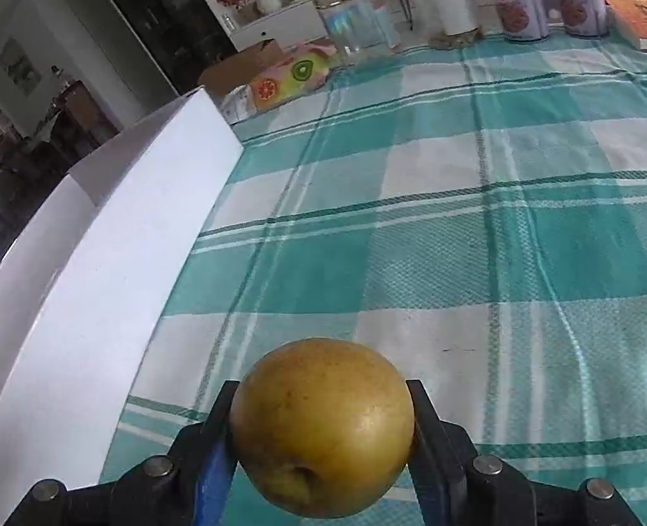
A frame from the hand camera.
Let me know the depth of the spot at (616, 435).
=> Estimated at 12.1 cm.
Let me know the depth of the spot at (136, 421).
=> Estimated at 24.8 cm.
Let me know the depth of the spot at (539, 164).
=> Estimated at 24.7 cm.
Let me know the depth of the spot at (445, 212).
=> Estimated at 25.4 cm.
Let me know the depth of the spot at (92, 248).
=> Estimated at 26.1 cm.
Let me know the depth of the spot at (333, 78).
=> Estimated at 51.7 cm.
